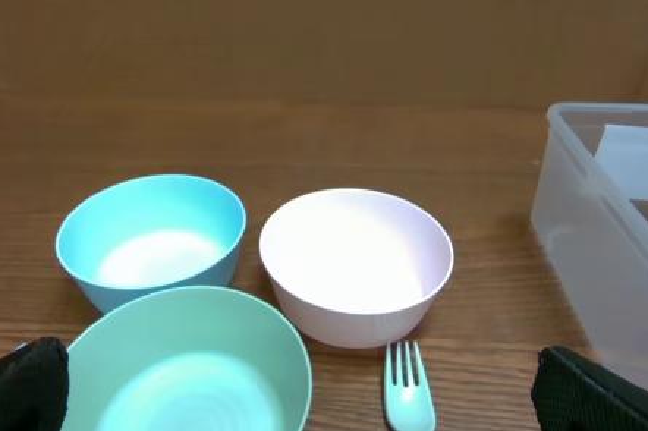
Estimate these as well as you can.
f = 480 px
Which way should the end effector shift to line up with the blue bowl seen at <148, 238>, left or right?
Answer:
left
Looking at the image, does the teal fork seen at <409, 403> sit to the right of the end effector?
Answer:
yes
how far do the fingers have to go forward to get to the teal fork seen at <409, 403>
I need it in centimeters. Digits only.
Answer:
10.2
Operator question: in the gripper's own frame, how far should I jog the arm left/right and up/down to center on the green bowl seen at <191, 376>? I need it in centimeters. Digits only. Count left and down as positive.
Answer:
+6.2, +13.4
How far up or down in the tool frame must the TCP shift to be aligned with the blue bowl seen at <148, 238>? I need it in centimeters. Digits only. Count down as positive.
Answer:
+11.6
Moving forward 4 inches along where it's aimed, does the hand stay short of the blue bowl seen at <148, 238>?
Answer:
yes
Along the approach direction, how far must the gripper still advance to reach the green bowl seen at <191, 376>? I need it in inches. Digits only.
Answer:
4.8
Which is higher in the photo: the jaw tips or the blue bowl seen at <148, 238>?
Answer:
the blue bowl seen at <148, 238>
